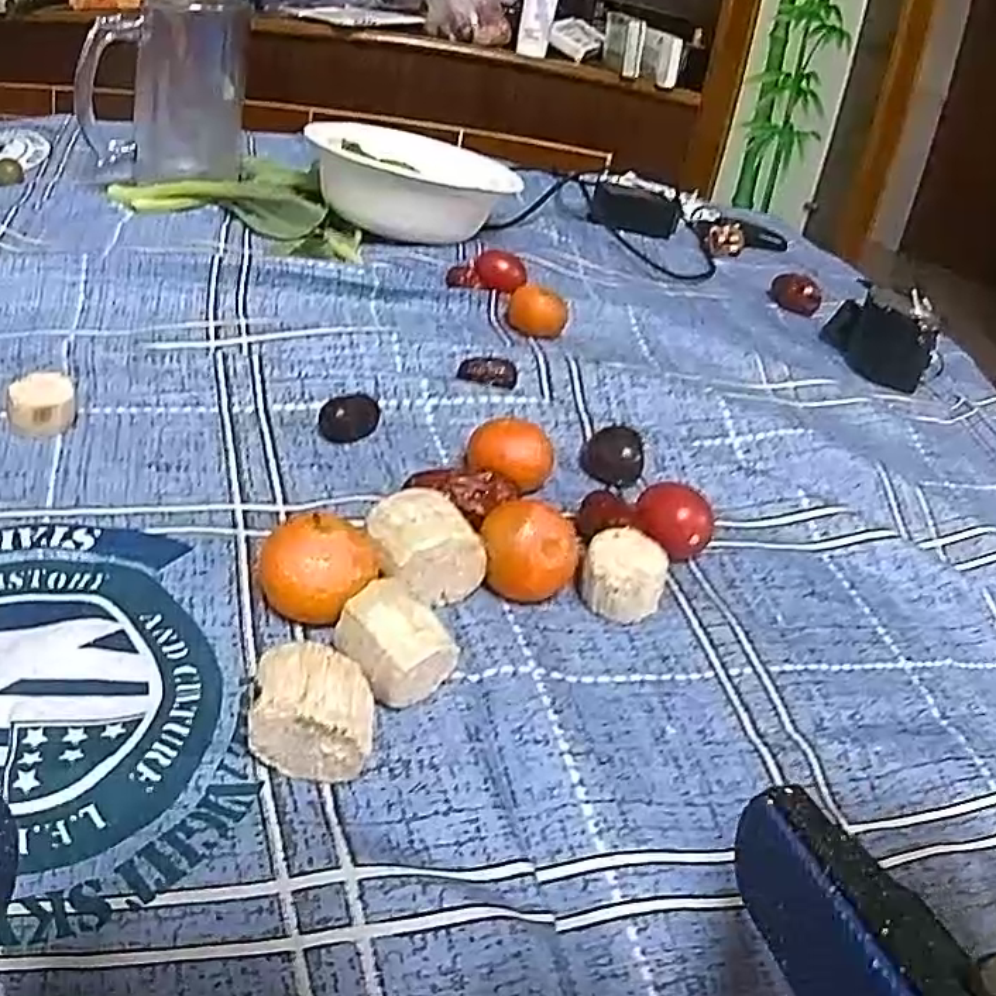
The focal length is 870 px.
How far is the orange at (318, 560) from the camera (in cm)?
26.5
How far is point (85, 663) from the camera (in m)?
0.241
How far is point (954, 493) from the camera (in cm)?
40.7
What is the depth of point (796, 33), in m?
1.014
